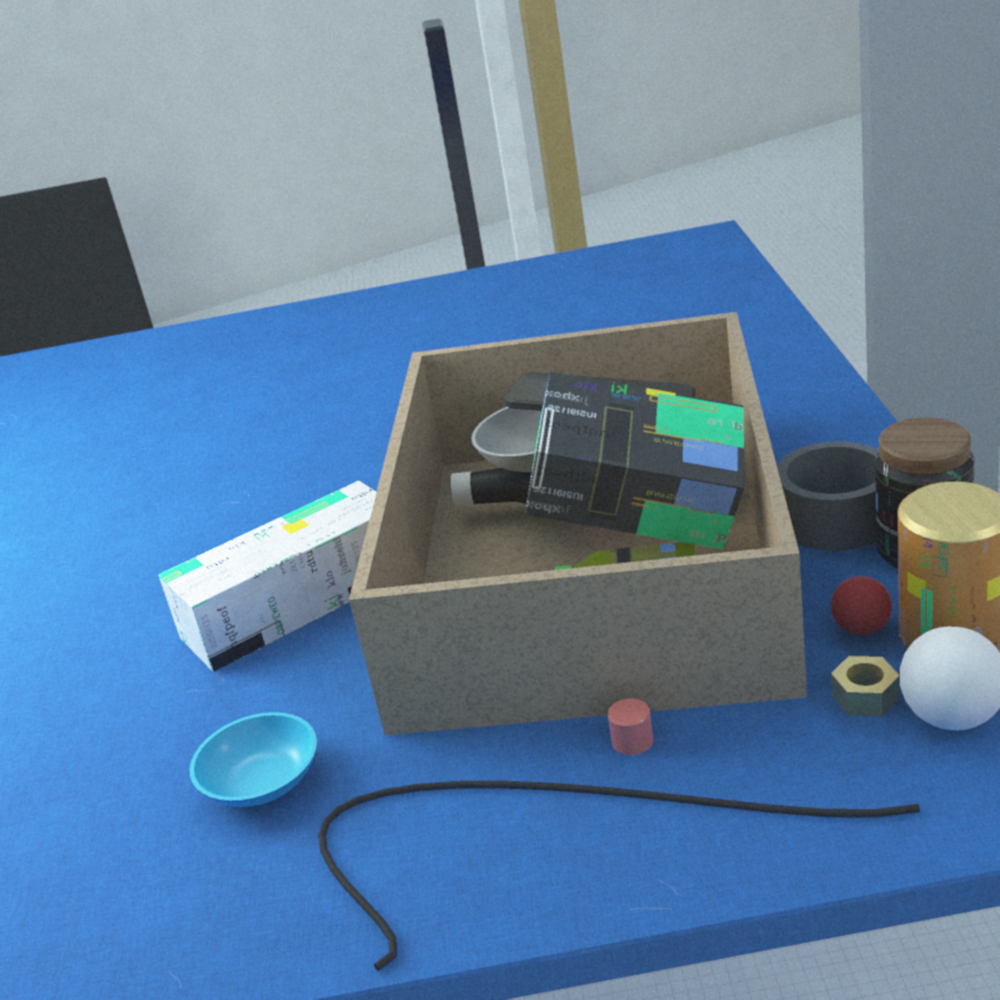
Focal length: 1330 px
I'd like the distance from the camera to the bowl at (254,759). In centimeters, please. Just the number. 95.3
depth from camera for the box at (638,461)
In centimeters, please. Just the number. 98.0
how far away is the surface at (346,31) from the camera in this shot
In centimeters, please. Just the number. 410.7
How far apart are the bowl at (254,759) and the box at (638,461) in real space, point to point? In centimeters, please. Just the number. 35.2
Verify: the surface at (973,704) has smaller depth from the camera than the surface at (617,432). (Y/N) Y
